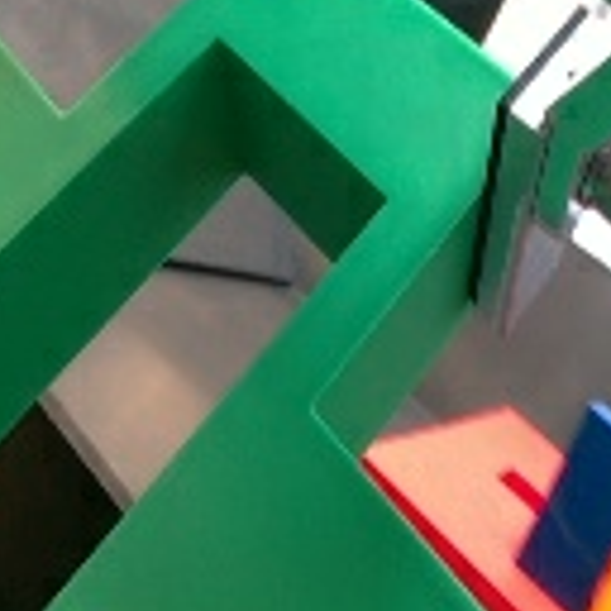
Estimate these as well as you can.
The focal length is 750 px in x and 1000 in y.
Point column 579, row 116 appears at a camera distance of ten centimetres.
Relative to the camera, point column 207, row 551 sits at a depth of nine centimetres.
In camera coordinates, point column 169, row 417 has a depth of thirty-six centimetres.
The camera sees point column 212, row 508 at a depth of nine centimetres.
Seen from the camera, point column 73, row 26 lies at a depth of forty-seven centimetres.
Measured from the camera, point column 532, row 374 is fifty-six centimetres away.
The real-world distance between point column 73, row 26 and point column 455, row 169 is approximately forty-one centimetres.
